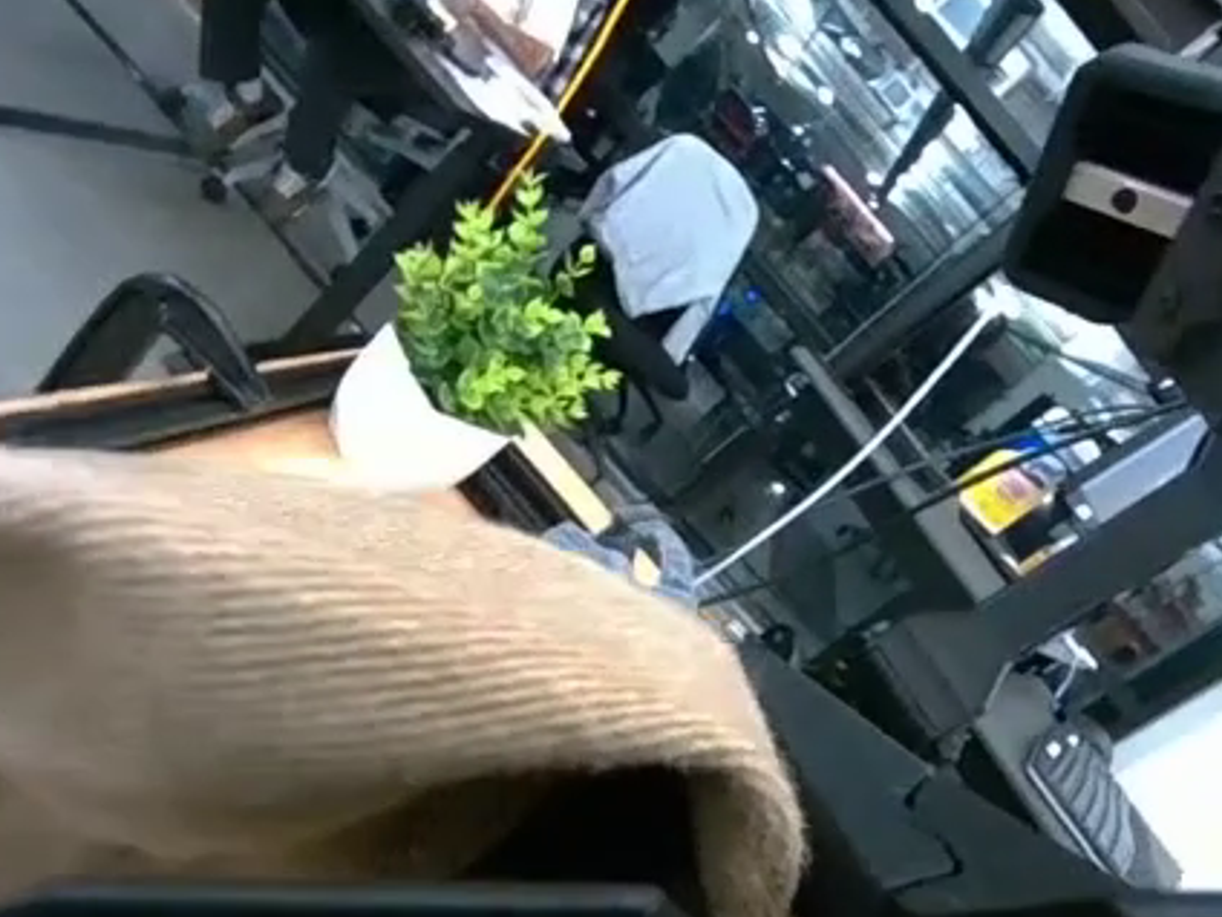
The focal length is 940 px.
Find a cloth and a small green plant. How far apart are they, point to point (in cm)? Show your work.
Cloth: at (667, 211), depth ≈ 314.8 cm
Small green plant: at (494, 330), depth ≈ 47.4 cm
Gap in the image plane ≈ 98.6 cm
Depth gap = 314.8 − 47.4 = 267.4 cm
Straight-line distance = √(gap in the image plane² + depth gap²) = √(98.6² + 267.4²) = 285.0 cm
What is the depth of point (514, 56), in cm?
244.5
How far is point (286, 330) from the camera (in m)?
2.452
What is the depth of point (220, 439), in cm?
45.0
